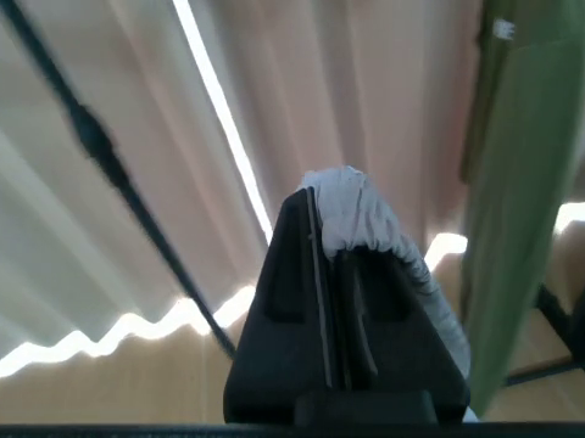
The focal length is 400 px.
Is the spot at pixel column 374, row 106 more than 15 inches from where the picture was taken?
yep
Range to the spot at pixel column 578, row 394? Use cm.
82 centimetres
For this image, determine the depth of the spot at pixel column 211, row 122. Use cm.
66 centimetres
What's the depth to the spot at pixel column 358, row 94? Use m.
0.68 metres
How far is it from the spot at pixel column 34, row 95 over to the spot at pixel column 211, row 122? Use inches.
10 inches
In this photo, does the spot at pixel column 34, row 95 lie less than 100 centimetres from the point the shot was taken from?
yep
